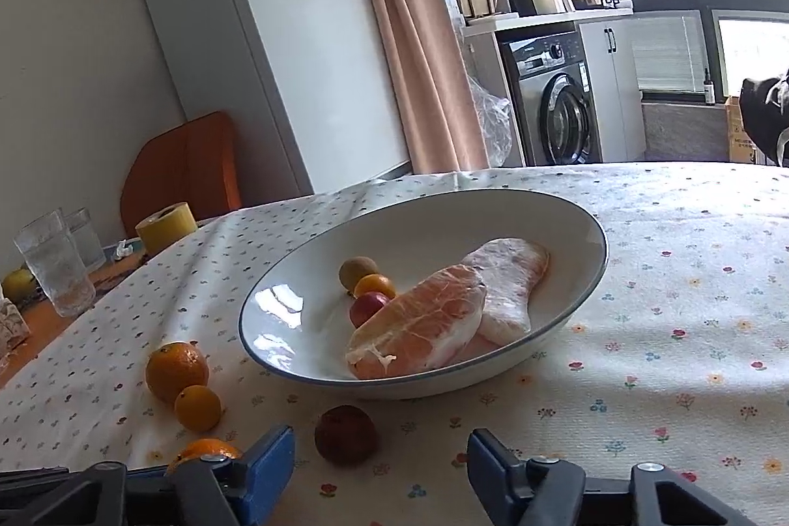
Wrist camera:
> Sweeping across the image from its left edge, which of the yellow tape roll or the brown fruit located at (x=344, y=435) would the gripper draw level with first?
The yellow tape roll
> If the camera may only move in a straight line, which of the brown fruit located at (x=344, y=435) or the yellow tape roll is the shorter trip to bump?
The brown fruit
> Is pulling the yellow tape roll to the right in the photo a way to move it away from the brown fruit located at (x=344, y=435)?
No
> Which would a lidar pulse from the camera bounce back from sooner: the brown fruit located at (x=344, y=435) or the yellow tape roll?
The brown fruit
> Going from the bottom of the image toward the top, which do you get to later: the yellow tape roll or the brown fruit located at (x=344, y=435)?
The yellow tape roll
